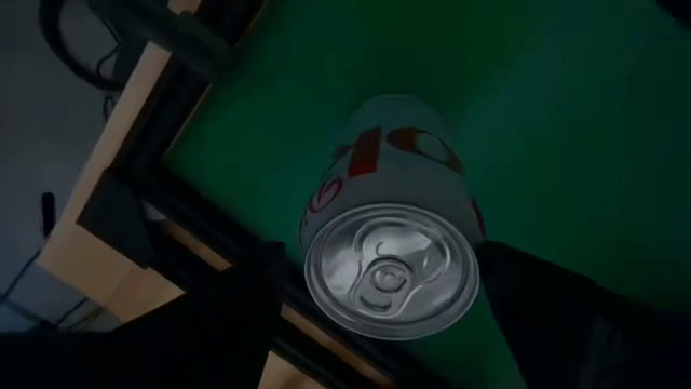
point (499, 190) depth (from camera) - 22.5 centimeters.
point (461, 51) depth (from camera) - 19.2 centimeters.
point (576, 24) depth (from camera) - 17.8 centimeters.
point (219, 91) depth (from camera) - 22.4 centimeters.
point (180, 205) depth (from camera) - 25.4 centimeters.
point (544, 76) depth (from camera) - 19.1 centimeters.
